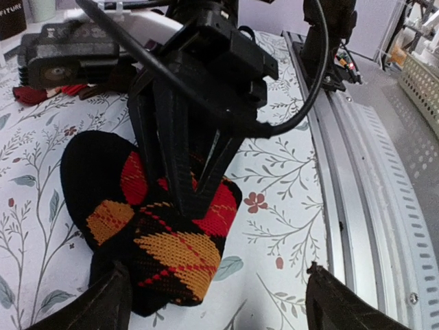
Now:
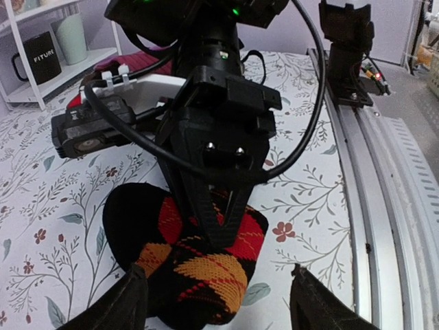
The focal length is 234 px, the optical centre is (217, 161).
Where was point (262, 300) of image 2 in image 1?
[234, 274]
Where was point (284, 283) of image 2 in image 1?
[257, 257]
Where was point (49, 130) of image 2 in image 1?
[7, 87]
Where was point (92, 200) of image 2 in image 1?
[47, 160]
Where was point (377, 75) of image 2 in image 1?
[351, 64]
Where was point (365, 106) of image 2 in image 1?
[337, 91]
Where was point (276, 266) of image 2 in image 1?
[249, 238]
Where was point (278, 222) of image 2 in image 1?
[249, 192]
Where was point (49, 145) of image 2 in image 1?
[5, 102]
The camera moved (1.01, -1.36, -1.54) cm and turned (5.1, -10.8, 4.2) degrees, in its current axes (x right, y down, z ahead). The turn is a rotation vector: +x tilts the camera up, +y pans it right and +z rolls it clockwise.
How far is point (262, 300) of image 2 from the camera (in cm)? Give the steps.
In image 1: (234, 274)
Lens distortion: too large to triangulate
Depth ≈ 13.7 cm
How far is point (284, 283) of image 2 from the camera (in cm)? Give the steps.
In image 1: (257, 257)
Lens distortion: too large to triangulate
Depth ≈ 14.4 cm
